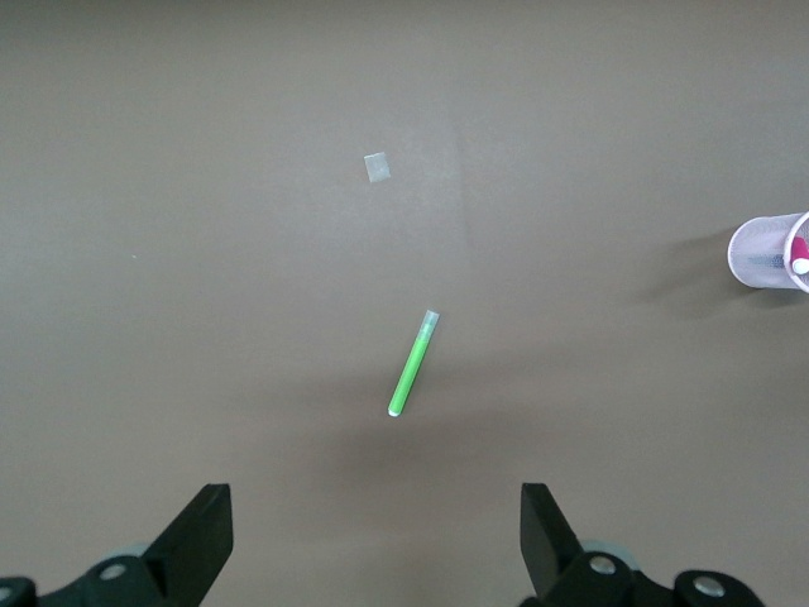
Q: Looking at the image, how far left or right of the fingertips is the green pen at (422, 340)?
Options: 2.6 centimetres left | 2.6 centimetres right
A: 2.6 centimetres right
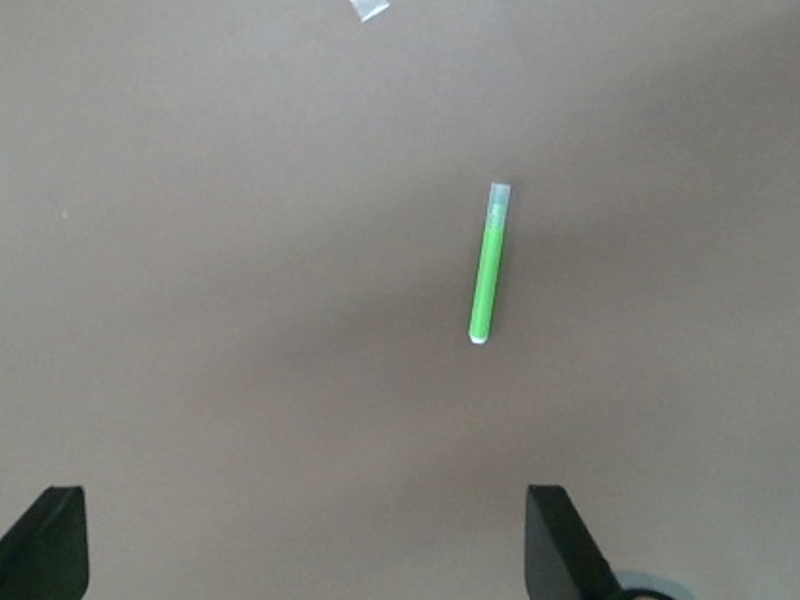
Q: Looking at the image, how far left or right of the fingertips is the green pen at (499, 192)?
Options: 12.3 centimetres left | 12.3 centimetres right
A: 12.3 centimetres right
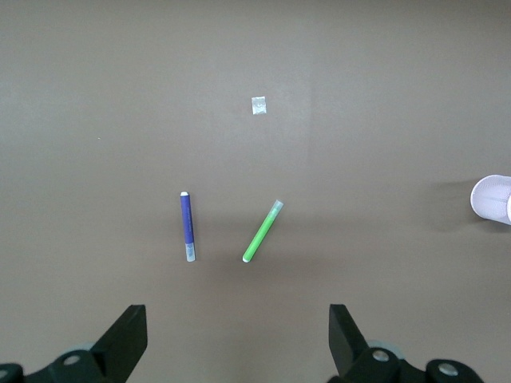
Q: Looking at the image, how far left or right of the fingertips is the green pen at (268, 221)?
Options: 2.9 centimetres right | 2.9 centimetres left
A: 2.9 centimetres right
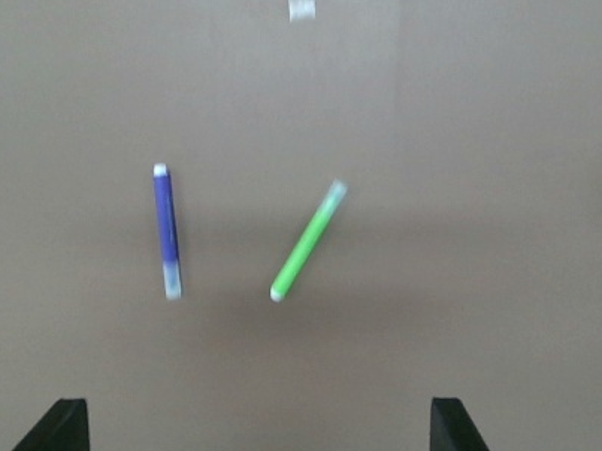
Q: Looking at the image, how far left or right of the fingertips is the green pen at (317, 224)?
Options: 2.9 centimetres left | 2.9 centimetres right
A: 2.9 centimetres right
